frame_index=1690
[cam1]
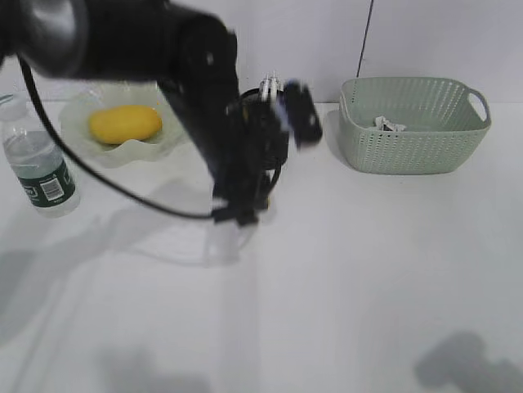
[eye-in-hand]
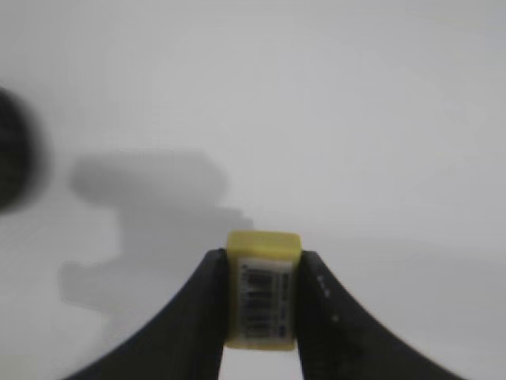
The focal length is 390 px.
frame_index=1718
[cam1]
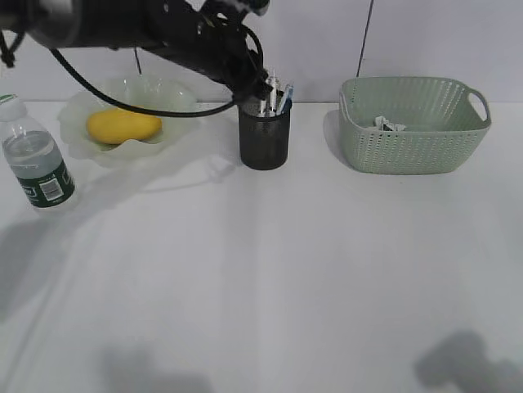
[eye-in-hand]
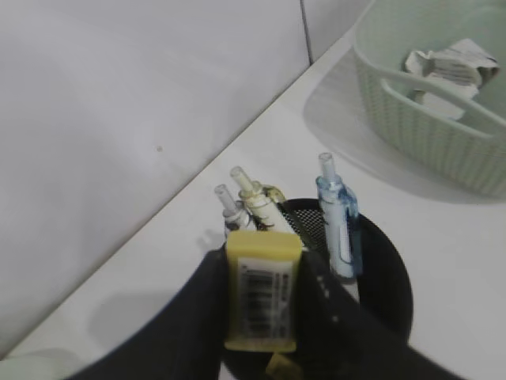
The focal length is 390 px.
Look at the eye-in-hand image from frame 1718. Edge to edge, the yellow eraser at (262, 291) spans 17 millimeters.
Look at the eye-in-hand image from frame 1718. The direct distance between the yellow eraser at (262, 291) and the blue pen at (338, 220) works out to 62 millimeters.
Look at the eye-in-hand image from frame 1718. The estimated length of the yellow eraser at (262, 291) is 34 millimeters.
